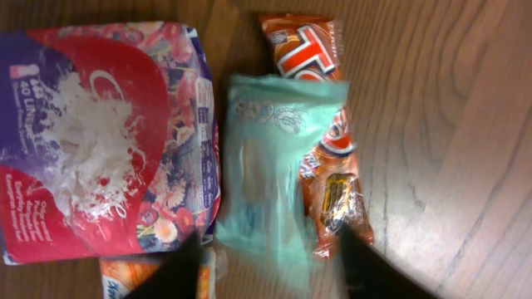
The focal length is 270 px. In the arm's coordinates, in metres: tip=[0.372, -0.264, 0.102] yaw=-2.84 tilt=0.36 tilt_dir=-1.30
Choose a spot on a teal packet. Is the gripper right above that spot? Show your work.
Teal packet: at (278, 166)
Going straight down, the gripper lands at: (262, 194)
Error right in the picture ≈ 0.009 m
Error up in the picture ≈ 0.019 m
Picture right, in the arm's axes = (cos(yaw), sin(yaw)) = (cos(-2.84), sin(-2.84)) = (-0.955, -0.297)
Picture up, in the arm's axes = (-sin(yaw), cos(yaw)) = (0.297, -0.955)
Move = error right × picture right + error up × picture up = 0.009 × (-0.955, -0.297) + 0.019 × (0.297, -0.955) = (-0.003, -0.021) m
Target = tip + move = (0.372, -0.264) + (-0.003, -0.021) = (0.369, -0.285) m
Length of the move = √((-0.003)² + (-0.021)²) = 0.021 m
Lined up (within 0.02 m)? 0.021 ≥ 0.02, so no
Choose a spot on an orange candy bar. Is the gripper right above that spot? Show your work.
Orange candy bar: at (309, 50)
Going straight down, the gripper lands at: (262, 194)
Error right in the picture ≈ 0.029 m
Error up in the picture ≈ 0.094 m
Picture right, in the arm's axes = (cos(yaw), sin(yaw)) = (cos(-2.84), sin(-2.84)) = (-0.955, -0.297)
Picture up, in the arm's axes = (-sin(yaw), cos(yaw)) = (0.297, -0.955)
Move = error right × picture right + error up × picture up = 0.029 × (-0.955, -0.297) + 0.094 × (0.297, -0.955) = (0.000, -0.098) m
Target = tip + move = (0.372, -0.264) + (0.000, -0.098) = (0.372, -0.362) m
Length of the move = √(0.000² + (-0.098)²) = 0.098 m
Lined up (within 0.02 m)? 0.098 ≥ 0.02, so no
